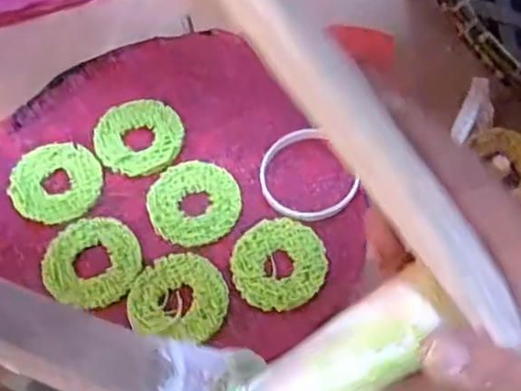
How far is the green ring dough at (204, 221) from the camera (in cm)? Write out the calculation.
Edge pixels: (146, 204), (242, 204)
Real span ≈ 8.3 cm
Span in the image = 242 − 146 = 96 px
Focal length ≈ 590 px
Distance from the camera = focal length × real span ÷ span in the image = 590 × 8.3 ÷ 96 = 51.0 cm
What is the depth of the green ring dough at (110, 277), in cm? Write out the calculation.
Edge pixels: (40, 265), (143, 266)
Real span ≈ 8.6 cm
Span in the image = √((143 − 40)² + (266 − 265)²) = 103 px
Distance from the camera = focal length × real span ÷ span in the image = 590 × 8.6 ÷ 103 = 49.3 cm
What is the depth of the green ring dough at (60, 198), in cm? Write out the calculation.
Edge pixels: (8, 184), (103, 183)
Real span ≈ 8.4 cm
Span in the image = √((103 − 8)² + (184 − 183)²) = 95 px
Distance from the camera = focal length × real span ÷ span in the image = 590 × 8.4 ÷ 95 = 52.2 cm
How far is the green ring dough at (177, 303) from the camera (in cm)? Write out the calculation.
Edge pixels: (126, 299), (229, 299)
Real span ≈ 8.3 cm
Span in the image = 229 − 126 = 103 px
Distance from the camera = focal length × real span ÷ span in the image = 590 × 8.3 ÷ 103 = 47.5 cm
